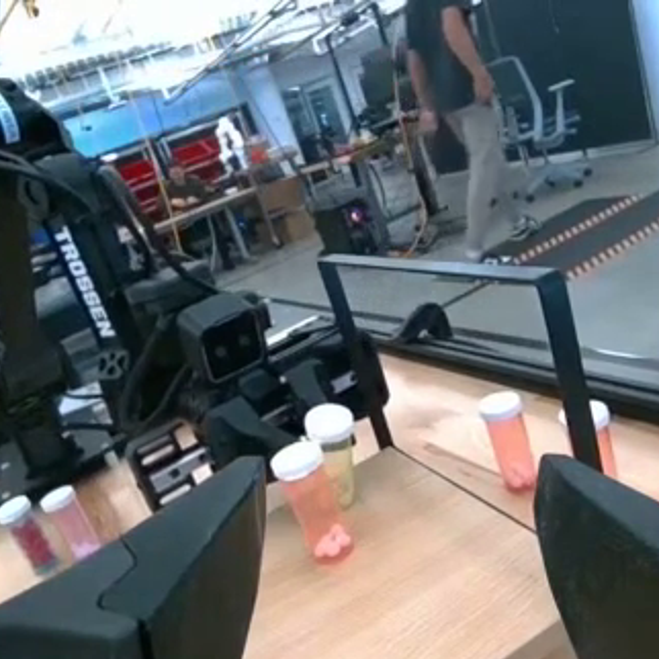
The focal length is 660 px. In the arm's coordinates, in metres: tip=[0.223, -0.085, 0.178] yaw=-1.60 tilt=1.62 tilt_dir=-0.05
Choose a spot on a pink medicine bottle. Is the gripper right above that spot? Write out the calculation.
Pink medicine bottle: at (318, 488)
Where the gripper would land: below the picture
Gap right in the picture: about -0.061 m
Gap up in the picture: about 0.231 m
Picture right, in the arm's axes = (cos(yaw), sin(yaw)) = (cos(-1.60), sin(-1.60)) = (-0.029, -1.000)
Picture up, in the arm's axes = (-sin(yaw), cos(yaw)) = (1.000, -0.029)
Move = gap right * picture right + gap up * picture up = -0.061 * (-0.029, -1.000) + 0.231 * (1.000, -0.029) = (0.233, 0.054) m
Target = tip + move = (0.223, -0.085) + (0.233, 0.054) = (0.456, -0.031) m
Length of the move = sqrt(0.233^2 + 0.054^2) = 0.239 m
Lined up (within 0.02 m)? 0.239 >= 0.02, so no
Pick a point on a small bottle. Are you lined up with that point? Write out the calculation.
Small bottle: at (500, 406)
Where the gripper would land: below the picture
Gap right in the picture: about 0.050 m
Gap up in the picture: about 0.260 m
Picture right, in the arm's axes = (cos(yaw), sin(yaw)) = (cos(-1.60), sin(-1.60)) = (-0.029, -1.000)
Picture up, in the arm's axes = (-sin(yaw), cos(yaw)) = (1.000, -0.029)
Move = gap right * picture right + gap up * picture up = 0.050 * (-0.029, -1.000) + 0.260 * (1.000, -0.029) = (0.259, -0.058) m
Target = tip + move = (0.223, -0.085) + (0.259, -0.058) = (0.482, -0.143) m
Length of the move = sqrt(0.259^2 + (-0.058)^2) = 0.265 m
Lined up (within 0.02 m)? 0.265 >= 0.02, so no
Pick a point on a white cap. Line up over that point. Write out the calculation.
White cap: at (330, 422)
Where the gripper would land: below the picture
Gap right in the picture: about -0.049 m
Gap up in the picture: about 0.282 m
Picture right, in the arm's axes = (cos(yaw), sin(yaw)) = (cos(-1.60), sin(-1.60)) = (-0.029, -1.000)
Picture up, in the arm's axes = (-sin(yaw), cos(yaw)) = (1.000, -0.029)
Move = gap right * picture right + gap up * picture up = -0.049 * (-0.029, -1.000) + 0.282 * (1.000, -0.029) = (0.283, 0.041) m
Target = tip + move = (0.223, -0.085) + (0.283, 0.041) = (0.506, -0.044) m
Length of the move = sqrt(0.283^2 + 0.041^2) = 0.286 m
Lined up before the move (within 0.02 m)? 0.286 >= 0.02, so no
